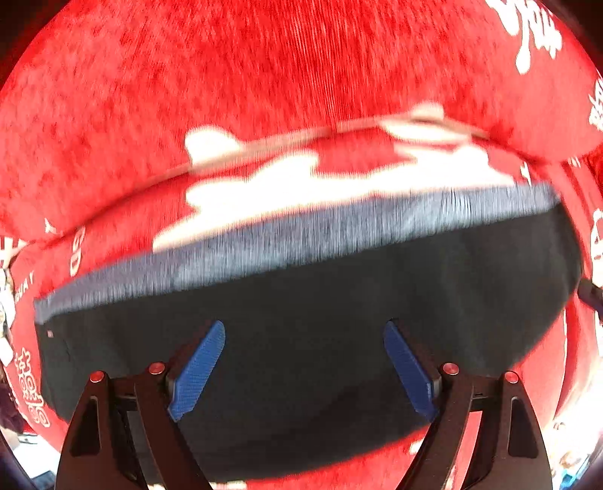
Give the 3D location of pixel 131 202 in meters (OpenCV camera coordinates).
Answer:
(-0.152, -0.048, 0.161)

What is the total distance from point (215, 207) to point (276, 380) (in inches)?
4.99

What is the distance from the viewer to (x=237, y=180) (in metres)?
0.17

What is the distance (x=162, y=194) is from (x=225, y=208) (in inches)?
2.34

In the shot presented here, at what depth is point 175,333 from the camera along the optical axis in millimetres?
139

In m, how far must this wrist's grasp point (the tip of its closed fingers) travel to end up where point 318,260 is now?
0.04

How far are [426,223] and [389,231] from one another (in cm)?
3.0

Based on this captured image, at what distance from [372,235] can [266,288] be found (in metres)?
0.07

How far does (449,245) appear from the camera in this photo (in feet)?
0.46

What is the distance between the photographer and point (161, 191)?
16.2 cm

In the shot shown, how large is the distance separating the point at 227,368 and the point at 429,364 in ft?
0.38

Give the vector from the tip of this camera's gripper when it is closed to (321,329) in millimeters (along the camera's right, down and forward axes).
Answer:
(11, 8, 2)

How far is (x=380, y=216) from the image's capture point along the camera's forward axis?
0.14 meters

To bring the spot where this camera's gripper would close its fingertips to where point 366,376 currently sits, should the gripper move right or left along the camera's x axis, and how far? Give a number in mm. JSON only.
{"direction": "right", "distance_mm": 38}

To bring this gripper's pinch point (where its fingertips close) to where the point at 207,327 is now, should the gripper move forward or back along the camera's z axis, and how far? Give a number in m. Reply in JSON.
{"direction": "back", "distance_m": 0.033}

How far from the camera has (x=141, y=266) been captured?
0.479 feet

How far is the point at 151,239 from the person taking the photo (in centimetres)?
15.9

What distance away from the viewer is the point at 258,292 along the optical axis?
0.463ft

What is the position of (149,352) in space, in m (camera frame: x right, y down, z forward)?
(-0.115, 0.071, 0.135)

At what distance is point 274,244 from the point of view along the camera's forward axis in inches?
5.69

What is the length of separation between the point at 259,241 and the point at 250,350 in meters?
0.07

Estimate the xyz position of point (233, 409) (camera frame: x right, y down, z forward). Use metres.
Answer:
(-0.045, 0.097, 0.121)
